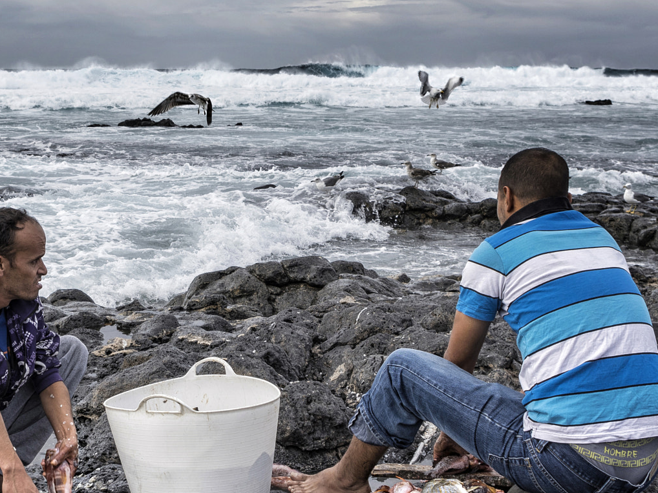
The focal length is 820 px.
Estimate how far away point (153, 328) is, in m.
5.555
